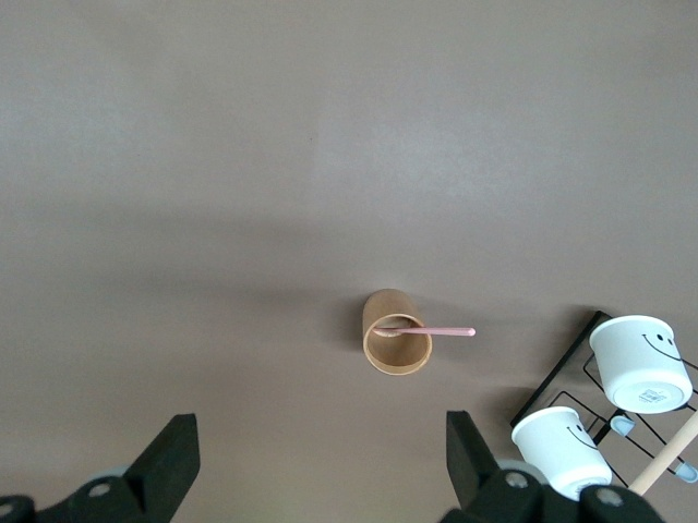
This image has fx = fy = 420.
camera-to-tan cup at (396, 339) distance - 22.3 inches
camera-to-point (489, 494) distance - 3.9 inches
point (399, 112) camera range - 22.7 inches
point (105, 253) depth (from camera) - 24.3 inches
point (33, 148) depth (from camera) - 23.3 inches
